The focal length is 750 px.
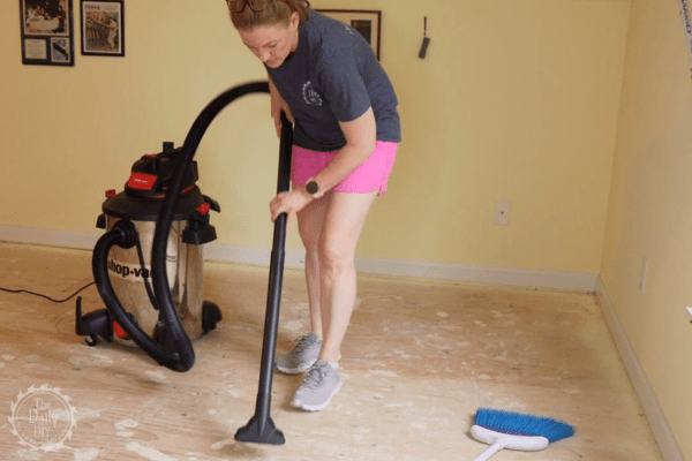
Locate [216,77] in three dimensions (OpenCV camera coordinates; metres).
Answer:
(-0.56, -0.66, 3.24)

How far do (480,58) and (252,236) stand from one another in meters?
1.25

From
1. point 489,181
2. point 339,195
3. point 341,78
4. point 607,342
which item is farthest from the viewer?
point 489,181

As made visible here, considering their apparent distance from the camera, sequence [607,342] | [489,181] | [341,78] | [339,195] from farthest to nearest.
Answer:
[489,181], [607,342], [339,195], [341,78]

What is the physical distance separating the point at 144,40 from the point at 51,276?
42.5 inches

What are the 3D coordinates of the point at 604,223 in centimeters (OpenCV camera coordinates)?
(108, -3, 314)

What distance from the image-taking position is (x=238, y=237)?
337cm

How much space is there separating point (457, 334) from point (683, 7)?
1.26 metres

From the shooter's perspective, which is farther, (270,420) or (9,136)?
(9,136)

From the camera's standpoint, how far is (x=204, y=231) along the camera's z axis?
2314 mm

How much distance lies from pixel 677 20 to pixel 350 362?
1.42 meters

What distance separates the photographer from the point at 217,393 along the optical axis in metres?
2.13

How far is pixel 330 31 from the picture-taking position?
173cm

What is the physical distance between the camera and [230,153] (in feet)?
10.8

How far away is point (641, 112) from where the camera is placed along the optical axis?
2.58 metres

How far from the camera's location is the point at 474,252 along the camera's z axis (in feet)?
10.6

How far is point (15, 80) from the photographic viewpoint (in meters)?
3.40

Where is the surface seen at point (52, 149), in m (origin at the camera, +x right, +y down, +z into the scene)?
(-1.35, -0.37, 3.45)

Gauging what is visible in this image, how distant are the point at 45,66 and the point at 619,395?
2.73m

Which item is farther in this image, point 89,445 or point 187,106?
point 187,106

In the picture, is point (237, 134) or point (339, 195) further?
point (237, 134)

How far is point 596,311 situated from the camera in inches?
116

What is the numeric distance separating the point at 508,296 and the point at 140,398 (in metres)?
1.60
